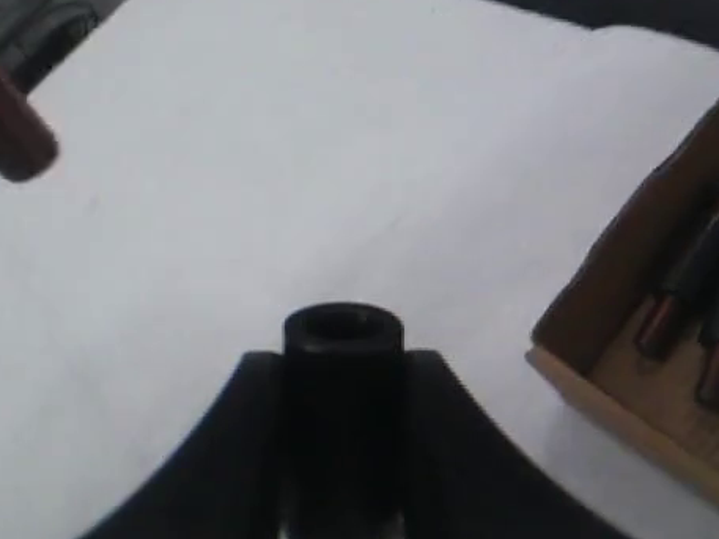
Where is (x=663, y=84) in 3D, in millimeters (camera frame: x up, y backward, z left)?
(83, -341, -135)

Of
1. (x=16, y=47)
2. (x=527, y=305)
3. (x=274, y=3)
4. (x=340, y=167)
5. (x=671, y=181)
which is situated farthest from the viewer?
(x=16, y=47)

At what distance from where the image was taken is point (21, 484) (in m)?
0.393

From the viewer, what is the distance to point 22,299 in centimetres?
47.4

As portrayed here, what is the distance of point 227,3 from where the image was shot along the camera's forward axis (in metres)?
0.556

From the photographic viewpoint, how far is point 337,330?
0.119 metres

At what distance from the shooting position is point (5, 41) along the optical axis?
8.304 ft

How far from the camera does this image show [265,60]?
49.4 cm

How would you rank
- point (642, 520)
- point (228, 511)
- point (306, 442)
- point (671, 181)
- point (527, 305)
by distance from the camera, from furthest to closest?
point (527, 305) > point (671, 181) > point (642, 520) > point (306, 442) > point (228, 511)

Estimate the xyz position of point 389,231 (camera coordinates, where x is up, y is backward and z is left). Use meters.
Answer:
(0.018, -0.370, -0.014)

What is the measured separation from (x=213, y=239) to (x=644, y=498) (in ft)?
0.830

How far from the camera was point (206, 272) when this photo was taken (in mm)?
413

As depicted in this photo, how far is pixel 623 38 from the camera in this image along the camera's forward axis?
1.197 feet

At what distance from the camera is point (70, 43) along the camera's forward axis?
6.075ft

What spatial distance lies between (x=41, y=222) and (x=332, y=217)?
0.231 meters

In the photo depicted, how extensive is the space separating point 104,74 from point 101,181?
0.401ft

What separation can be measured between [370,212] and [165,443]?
0.145 metres

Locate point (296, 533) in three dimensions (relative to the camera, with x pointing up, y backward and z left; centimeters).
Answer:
(-3.8, -11.6, 0.9)

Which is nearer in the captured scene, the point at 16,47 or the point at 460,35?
the point at 460,35

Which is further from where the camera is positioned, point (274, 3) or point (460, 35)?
point (274, 3)

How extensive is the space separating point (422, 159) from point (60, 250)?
0.803 feet

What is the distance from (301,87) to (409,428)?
0.380 m
